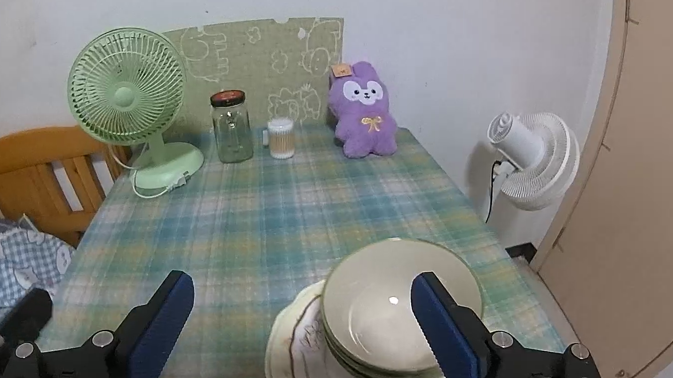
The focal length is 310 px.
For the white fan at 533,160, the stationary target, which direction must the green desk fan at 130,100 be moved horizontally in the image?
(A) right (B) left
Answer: A
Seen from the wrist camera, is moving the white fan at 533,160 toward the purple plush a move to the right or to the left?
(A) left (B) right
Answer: A
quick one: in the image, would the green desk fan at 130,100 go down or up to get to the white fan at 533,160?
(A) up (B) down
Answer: B
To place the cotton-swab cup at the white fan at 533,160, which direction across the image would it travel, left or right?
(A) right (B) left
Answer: A
